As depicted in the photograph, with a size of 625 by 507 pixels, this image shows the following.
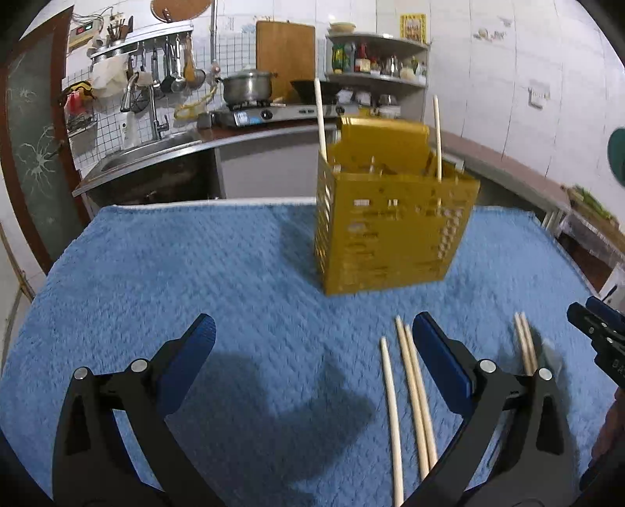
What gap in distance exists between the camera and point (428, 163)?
248 millimetres

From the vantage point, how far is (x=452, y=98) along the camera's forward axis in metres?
1.209

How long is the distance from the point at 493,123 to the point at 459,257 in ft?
4.744

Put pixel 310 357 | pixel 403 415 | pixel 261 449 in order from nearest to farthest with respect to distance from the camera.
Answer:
pixel 261 449, pixel 403 415, pixel 310 357

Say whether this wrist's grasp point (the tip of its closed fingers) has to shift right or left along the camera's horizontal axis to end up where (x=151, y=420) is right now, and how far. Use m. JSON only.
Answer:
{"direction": "left", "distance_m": 0.043}

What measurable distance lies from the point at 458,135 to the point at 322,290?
5.425 feet

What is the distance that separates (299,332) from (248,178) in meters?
0.954

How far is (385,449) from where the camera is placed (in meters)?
0.125

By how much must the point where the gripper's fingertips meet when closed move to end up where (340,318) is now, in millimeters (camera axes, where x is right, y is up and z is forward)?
(27, -32, 94)

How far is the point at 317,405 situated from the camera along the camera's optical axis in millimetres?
157

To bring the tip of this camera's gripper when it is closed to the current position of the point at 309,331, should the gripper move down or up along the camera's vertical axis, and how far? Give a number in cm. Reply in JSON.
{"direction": "down", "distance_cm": 4.0}

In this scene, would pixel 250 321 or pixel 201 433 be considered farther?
pixel 250 321

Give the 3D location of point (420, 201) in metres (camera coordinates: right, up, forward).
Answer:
(0.093, 0.041, 0.190)

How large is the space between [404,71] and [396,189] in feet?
5.487

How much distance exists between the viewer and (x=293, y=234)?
330 millimetres

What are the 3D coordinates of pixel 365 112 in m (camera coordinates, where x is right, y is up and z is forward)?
(0.337, 0.870, 1.339)

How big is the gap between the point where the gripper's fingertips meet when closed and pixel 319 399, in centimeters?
8.8

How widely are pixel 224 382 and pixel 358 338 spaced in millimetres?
124

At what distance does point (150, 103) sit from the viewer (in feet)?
2.785

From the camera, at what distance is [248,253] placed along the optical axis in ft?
0.967

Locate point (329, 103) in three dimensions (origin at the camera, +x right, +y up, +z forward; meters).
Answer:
(0.094, 0.821, 1.185)

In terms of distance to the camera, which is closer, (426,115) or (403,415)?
(403,415)

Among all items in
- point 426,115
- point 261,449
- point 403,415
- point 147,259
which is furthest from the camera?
point 426,115

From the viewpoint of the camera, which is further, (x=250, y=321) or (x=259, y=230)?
(x=259, y=230)

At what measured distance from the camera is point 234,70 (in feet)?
3.576

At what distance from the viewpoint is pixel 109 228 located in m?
0.326

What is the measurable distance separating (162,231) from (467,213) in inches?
16.23
